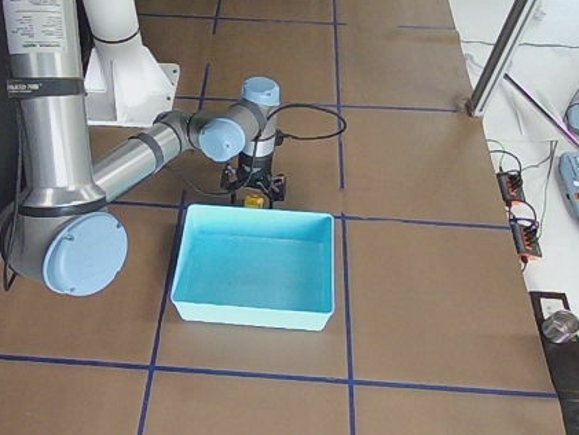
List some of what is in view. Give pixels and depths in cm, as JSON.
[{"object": "turquoise plastic bin", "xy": [261, 267], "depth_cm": 114.9}, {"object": "metal cup", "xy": [561, 325], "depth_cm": 109.3}]
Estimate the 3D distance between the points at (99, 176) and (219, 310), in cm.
35.8
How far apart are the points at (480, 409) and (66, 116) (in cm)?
90.1
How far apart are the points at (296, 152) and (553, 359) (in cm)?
75.7
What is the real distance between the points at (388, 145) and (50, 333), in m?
0.966
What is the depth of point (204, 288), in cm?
112.0
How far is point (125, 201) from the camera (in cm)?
126.4
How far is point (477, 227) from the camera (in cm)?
122.2
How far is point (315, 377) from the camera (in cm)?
101.1
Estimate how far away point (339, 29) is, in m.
1.683
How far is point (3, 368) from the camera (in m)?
1.021
